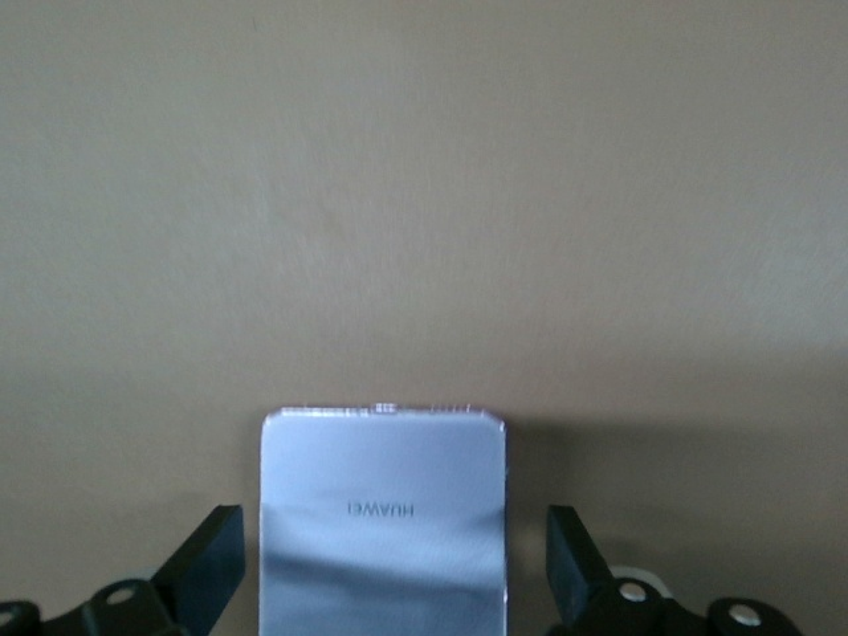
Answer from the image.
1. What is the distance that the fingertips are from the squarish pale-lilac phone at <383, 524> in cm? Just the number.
1.3
